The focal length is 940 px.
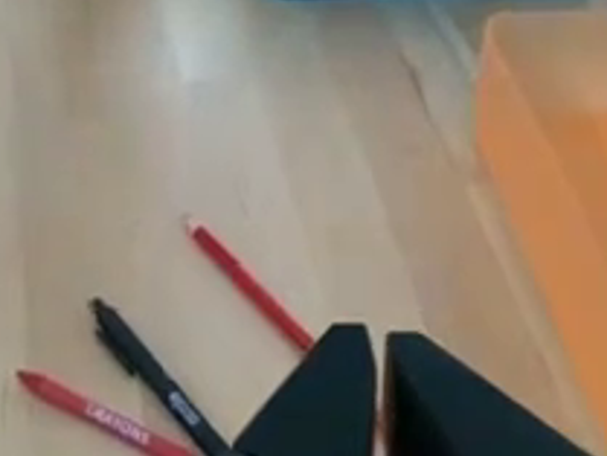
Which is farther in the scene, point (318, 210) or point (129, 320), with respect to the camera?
point (318, 210)

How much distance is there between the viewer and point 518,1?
25.37 inches

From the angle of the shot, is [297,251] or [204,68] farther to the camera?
[204,68]

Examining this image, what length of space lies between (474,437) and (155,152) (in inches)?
17.64

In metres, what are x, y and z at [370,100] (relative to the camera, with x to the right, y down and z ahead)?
(0.039, -0.076, 0.563)

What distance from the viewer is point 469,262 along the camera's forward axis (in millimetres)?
486

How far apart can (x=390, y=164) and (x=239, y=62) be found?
0.117 meters

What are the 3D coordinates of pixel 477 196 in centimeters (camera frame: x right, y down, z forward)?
(9.5, -1.8, 51.9)

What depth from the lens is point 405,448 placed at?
3.66 inches

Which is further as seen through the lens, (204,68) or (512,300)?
(204,68)

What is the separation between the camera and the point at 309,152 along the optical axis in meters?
0.527

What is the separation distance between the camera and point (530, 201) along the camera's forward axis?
0.482 metres

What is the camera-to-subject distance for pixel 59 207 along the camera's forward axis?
48.2cm

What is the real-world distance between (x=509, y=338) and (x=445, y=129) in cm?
14.6

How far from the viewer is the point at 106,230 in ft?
1.558

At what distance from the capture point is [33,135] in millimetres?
513

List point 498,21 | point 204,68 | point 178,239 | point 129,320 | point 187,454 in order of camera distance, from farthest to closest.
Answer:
point 204,68 > point 498,21 > point 178,239 > point 129,320 > point 187,454

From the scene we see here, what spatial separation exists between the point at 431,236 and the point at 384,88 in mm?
117

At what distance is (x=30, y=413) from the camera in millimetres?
404

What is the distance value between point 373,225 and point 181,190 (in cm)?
10.3

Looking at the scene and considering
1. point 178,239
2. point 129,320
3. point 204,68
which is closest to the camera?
point 129,320

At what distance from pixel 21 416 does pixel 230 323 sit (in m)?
0.103

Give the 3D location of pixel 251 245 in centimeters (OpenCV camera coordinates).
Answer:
(-2.7, 0.9, 48.0)
